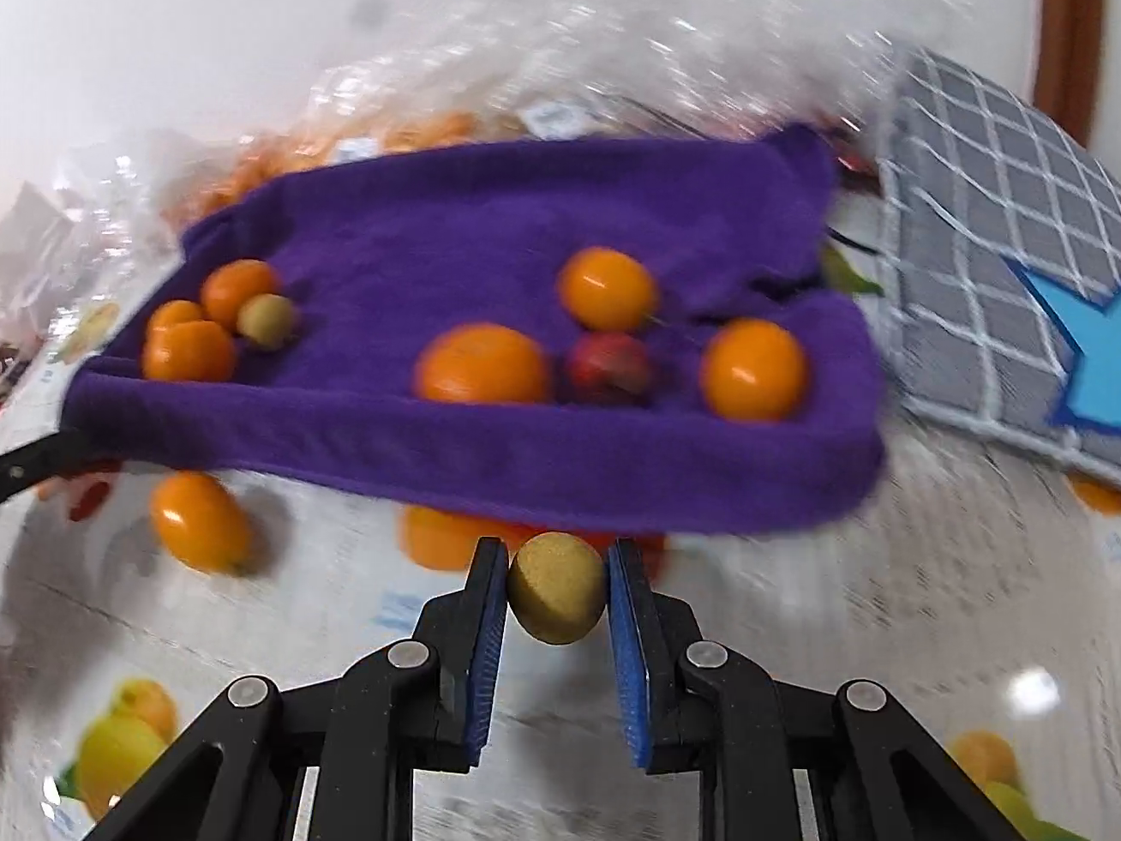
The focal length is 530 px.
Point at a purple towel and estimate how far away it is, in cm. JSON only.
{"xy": [513, 249], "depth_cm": 24.8}
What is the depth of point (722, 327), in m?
0.177
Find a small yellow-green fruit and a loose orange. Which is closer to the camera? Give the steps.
Small yellow-green fruit: at (556, 587), depth: about 10.6 cm
Loose orange: at (200, 523), depth: about 13.9 cm
Comparison: 10.6 < 13.9
Answer: small yellow-green fruit
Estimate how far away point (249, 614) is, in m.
0.141
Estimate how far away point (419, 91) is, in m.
0.346
